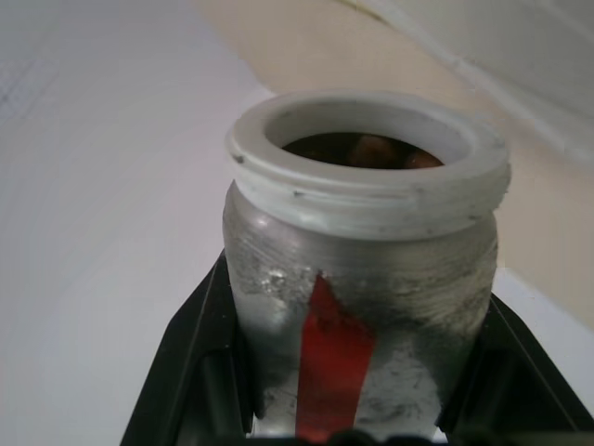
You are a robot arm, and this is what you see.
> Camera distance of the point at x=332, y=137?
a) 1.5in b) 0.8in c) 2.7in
c) 2.7in
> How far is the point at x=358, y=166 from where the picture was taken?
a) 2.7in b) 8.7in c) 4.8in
a) 2.7in
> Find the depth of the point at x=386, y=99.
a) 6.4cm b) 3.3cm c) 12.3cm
a) 6.4cm
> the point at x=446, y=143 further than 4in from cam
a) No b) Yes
a) No
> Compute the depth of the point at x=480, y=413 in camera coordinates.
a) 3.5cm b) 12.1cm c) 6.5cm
c) 6.5cm
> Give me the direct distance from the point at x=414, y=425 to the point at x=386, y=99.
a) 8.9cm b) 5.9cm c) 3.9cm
b) 5.9cm
